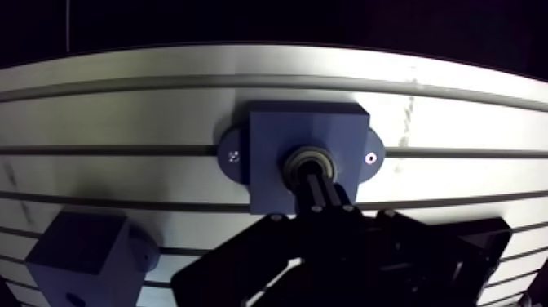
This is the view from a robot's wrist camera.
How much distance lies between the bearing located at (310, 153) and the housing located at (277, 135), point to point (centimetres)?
2.3 cm.

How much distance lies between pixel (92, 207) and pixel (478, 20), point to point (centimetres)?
35.6 cm.

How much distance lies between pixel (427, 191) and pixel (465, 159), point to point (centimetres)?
4.4 cm.

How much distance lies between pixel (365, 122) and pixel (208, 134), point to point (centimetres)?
10.6 cm.

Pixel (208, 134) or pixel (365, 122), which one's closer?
Pixel (365, 122).

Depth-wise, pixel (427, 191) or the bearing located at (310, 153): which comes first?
The bearing located at (310, 153).

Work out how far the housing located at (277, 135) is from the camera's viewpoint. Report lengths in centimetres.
18.9 cm.

